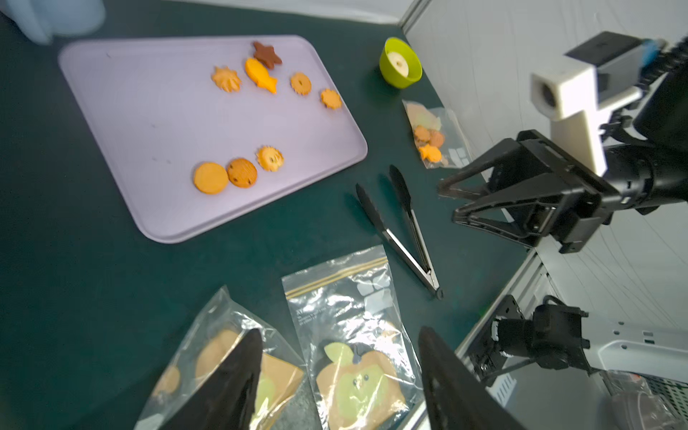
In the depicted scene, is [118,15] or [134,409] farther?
[118,15]

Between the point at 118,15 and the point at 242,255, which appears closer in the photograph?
the point at 242,255

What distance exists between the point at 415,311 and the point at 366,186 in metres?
0.228

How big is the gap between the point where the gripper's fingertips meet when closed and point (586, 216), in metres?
0.227

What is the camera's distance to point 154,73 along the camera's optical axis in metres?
0.340

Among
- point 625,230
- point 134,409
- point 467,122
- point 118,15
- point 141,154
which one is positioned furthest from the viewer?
point 467,122

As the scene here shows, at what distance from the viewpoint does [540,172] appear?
21.7 cm

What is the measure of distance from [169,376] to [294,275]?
0.164m

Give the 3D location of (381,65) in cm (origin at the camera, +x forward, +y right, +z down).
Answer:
(57.4, 9.8, -31.7)

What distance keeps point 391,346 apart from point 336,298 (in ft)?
0.388

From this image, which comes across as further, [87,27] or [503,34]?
[503,34]

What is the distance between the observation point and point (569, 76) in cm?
16.5

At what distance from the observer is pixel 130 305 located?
25.6cm

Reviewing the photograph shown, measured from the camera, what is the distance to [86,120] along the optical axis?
0.287 m

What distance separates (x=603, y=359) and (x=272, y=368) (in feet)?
1.567

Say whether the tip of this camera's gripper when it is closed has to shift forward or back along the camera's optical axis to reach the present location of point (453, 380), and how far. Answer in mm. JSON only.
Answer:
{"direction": "back", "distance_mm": 26}

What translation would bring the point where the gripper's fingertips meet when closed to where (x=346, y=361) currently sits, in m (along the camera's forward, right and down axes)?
(0.245, 0.008, 0.154)

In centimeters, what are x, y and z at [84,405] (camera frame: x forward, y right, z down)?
(22.1, -23.5, 17.0)

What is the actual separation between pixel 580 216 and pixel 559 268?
0.606 m

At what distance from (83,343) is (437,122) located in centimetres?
72.0

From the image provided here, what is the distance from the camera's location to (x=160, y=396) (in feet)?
0.791

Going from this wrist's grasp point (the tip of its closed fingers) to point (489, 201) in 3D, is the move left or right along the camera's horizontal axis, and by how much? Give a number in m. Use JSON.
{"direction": "right", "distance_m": 0.136}

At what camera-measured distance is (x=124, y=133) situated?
30.1 cm

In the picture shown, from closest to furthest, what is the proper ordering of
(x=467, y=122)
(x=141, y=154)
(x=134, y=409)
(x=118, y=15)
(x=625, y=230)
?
(x=134, y=409)
(x=141, y=154)
(x=118, y=15)
(x=625, y=230)
(x=467, y=122)

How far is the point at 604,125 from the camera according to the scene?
6.83 inches

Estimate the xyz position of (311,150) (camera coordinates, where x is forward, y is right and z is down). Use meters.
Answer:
(0.424, -0.050, -0.094)

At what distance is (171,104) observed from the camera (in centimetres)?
33.8
